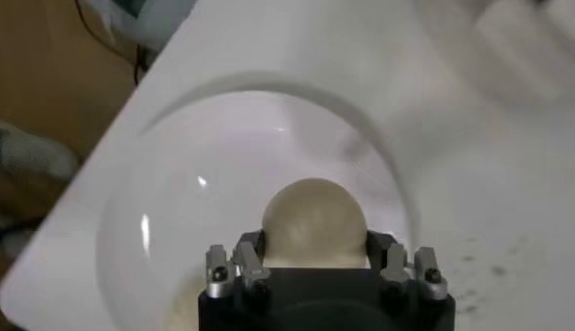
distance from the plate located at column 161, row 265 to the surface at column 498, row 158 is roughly forty centimetres
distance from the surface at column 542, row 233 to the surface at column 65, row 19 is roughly one hundred thirty-two centimetres
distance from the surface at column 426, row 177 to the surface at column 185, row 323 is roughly thirty centimetres
